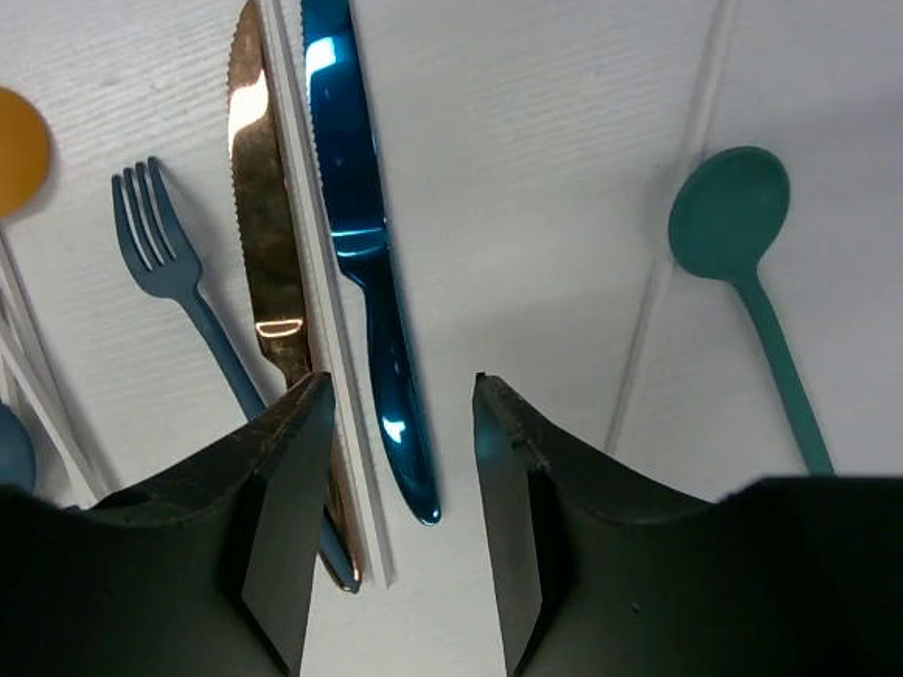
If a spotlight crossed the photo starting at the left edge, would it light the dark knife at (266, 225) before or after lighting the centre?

before

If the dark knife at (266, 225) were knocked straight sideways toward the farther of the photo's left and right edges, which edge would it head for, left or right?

right

